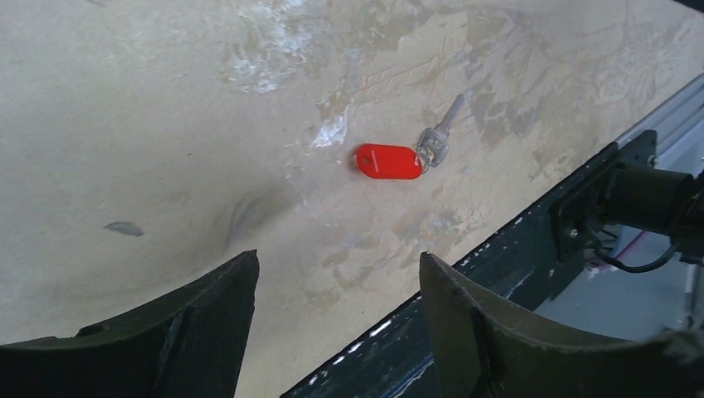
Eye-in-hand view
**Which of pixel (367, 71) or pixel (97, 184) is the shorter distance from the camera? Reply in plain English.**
Looking at pixel (367, 71) and pixel (97, 184), what sits nearer the lens is pixel (97, 184).

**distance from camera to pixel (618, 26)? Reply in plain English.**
From the lens, pixel (618, 26) is about 336 mm away.

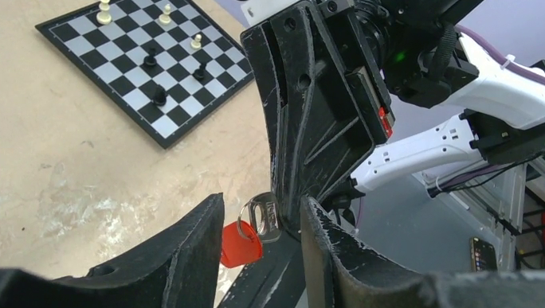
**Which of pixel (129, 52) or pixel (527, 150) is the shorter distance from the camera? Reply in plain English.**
Looking at pixel (129, 52) and pixel (527, 150), what sits nearer the lens is pixel (527, 150).

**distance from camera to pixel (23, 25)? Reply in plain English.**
From the lens, pixel (23, 25) is about 612 mm away.

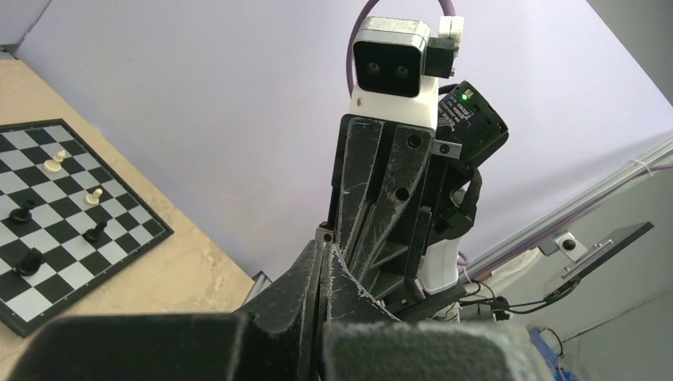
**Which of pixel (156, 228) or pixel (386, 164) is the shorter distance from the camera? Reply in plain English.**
Looking at pixel (156, 228) and pixel (386, 164), what sits nearer the lens is pixel (386, 164).

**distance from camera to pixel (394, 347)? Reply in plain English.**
From the lens, pixel (394, 347) is about 32 mm away.

